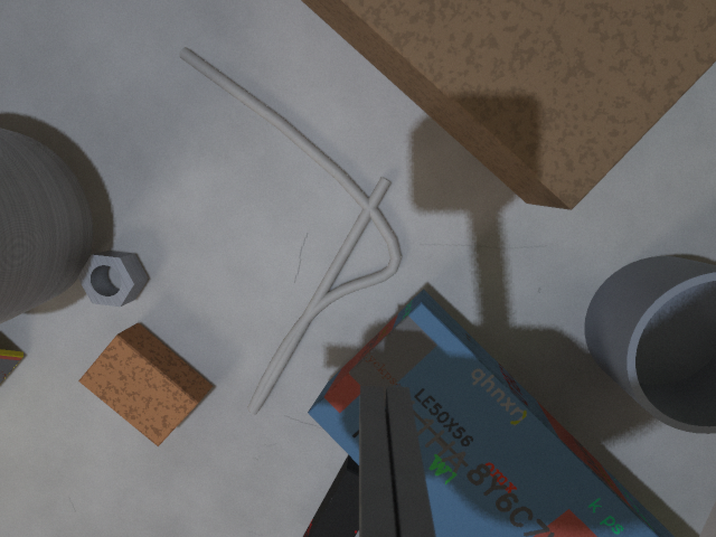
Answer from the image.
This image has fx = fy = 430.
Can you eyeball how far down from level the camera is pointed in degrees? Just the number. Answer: 78
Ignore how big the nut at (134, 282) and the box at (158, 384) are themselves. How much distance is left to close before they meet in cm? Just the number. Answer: 1.2
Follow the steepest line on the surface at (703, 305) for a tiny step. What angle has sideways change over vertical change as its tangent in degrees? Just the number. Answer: 90
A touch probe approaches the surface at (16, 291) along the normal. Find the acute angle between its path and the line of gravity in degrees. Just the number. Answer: 87
